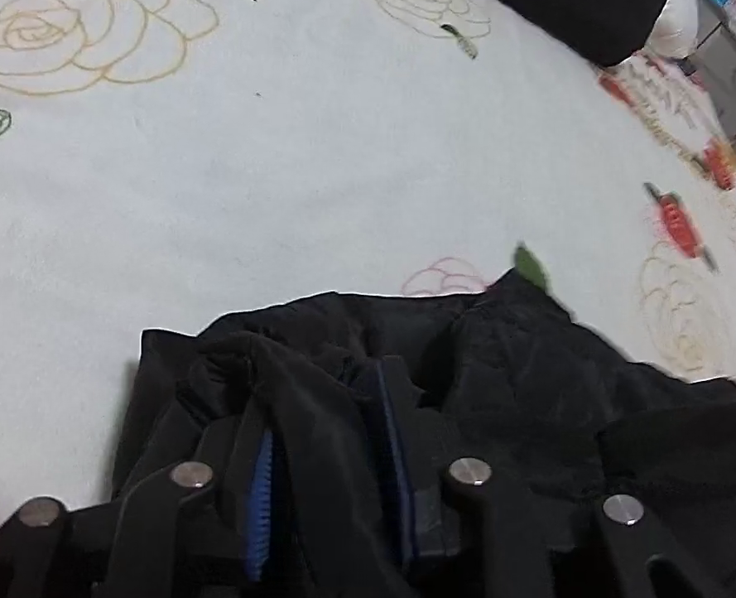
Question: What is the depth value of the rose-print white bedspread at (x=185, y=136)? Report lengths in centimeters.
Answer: 26.0 cm

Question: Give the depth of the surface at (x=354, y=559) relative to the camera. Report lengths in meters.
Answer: 0.077 m

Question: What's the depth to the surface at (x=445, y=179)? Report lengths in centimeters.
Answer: 34.7 cm

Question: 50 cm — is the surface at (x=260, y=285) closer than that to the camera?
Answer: yes

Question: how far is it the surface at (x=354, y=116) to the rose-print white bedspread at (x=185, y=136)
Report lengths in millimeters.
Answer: 123 mm

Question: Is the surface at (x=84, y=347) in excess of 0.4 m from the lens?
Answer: no

